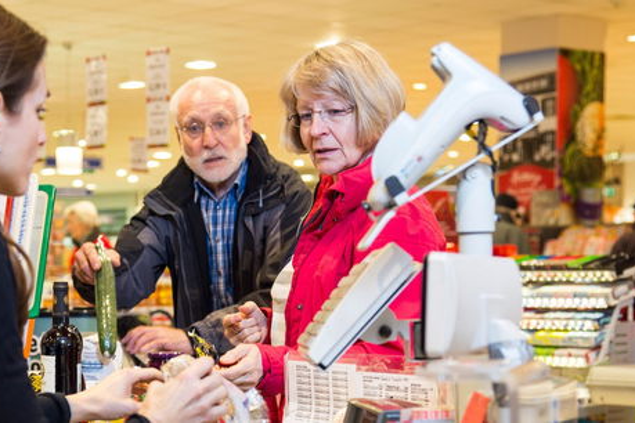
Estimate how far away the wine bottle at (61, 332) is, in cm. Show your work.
Endpoints: (59, 281), (62, 394)
Real size ≈ 26.0 cm
Size in the image = √((62 − 59)² + (394 − 281)²) = 113 px
Focal length ≈ 1090 px
Distance from the camera = focal length × real size / size in the image = 1090 × 26.0 / 113 = 250.8 cm
